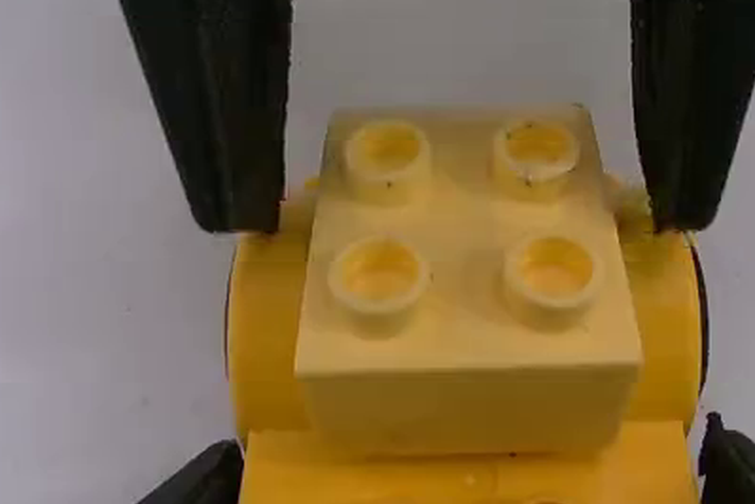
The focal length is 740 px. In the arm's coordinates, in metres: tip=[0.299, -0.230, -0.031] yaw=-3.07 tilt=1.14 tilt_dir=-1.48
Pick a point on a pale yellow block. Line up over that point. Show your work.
Pale yellow block: pixel (468, 296)
Going straight down, the gripper lands at: (476, 476)
Gap right in the picture: about 0.000 m
Gap up in the picture: about 0.005 m
Picture right, in the arm's axes = (cos(yaw), sin(yaw)) = (cos(-3.07), sin(-3.07)) = (-0.997, -0.072)
Picture up, in the arm's axes = (-sin(yaw), cos(yaw)) = (0.072, -0.997)
Move = gap right * picture right + gap up * picture up = 0.000 * (-0.997, -0.072) + 0.005 * (0.072, -0.997) = (0.000, -0.005) m
Goal = tip + move = (0.299, -0.230) + (0.000, -0.005) = (0.299, -0.235) m
Distance to move = sqrt(0.000^2 + (-0.005)^2) = 0.005 m
Lined up to begin with (within 0.02 m)? 0.005 < 0.02, so yes
